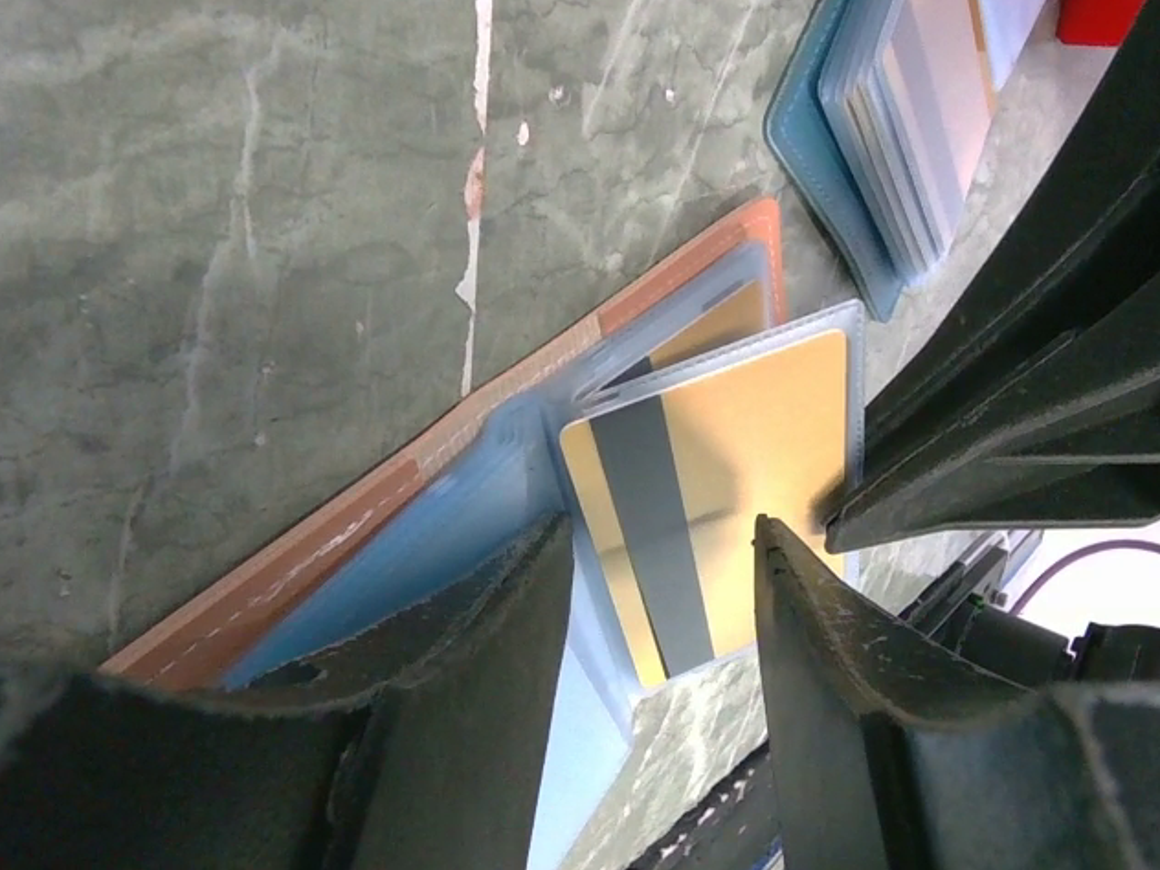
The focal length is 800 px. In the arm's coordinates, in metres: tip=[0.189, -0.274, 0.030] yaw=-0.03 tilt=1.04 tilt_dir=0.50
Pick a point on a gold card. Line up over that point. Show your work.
Gold card: pixel (713, 454)
Spot straight below the gripper: (622, 515)
Error right in the image ≈ 0.013 m
Error up in the image ≈ 0.011 m
Image right, in the arm's axes = (cos(yaw), sin(yaw)) = (cos(-0.03), sin(-0.03)) = (1.000, -0.030)
Image up, in the arm's axes = (-sin(yaw), cos(yaw)) = (0.030, 1.000)
Move = error right × image right + error up × image up = 0.013 × (1.000, -0.030) + 0.011 × (0.030, 1.000) = (0.013, 0.011) m
New position = tip + move = (0.189, -0.274) + (0.013, 0.011) = (0.202, -0.263) m
Length of the move = √(0.013² + 0.011²) = 0.017 m
Lined up before moving (within 0.02 m)? 0.017 < 0.02, so yes
